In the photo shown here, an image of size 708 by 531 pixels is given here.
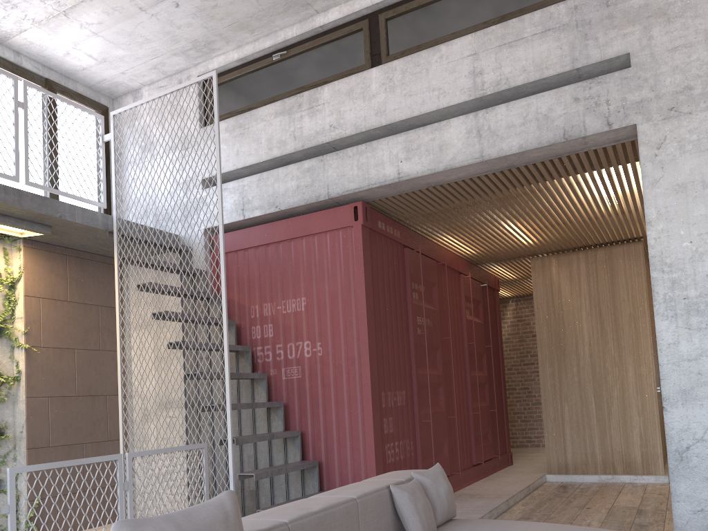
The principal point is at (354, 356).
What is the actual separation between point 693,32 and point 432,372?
401 cm

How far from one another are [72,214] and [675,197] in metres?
5.10

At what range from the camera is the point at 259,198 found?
6276 mm

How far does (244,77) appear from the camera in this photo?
6.56 meters

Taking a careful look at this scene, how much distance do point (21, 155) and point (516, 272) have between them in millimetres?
7276

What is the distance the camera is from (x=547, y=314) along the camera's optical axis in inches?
340

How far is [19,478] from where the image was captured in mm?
5916

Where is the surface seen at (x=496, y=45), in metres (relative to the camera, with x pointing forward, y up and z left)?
(5.11, 2.62, -1.20)

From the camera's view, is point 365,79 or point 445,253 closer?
point 365,79

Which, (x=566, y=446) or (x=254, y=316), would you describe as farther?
(x=566, y=446)

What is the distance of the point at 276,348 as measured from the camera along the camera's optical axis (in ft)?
20.5

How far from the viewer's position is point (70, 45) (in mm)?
6291

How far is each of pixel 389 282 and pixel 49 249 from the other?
3538 millimetres

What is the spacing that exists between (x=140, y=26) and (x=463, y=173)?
11.7ft

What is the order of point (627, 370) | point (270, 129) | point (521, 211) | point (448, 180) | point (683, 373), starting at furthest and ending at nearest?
point (627, 370) → point (521, 211) → point (270, 129) → point (448, 180) → point (683, 373)

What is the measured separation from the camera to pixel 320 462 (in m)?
5.94

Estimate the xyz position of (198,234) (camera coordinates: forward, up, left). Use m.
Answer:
(6.66, 1.34, 1.71)

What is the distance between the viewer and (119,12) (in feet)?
19.0

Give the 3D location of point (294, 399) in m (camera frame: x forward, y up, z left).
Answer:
(6.12, -0.43, 0.60)

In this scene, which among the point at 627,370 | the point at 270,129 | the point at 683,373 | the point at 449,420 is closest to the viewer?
the point at 683,373

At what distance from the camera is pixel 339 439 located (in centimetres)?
585

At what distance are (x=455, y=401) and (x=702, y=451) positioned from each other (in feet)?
10.6

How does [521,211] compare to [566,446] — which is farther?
[566,446]
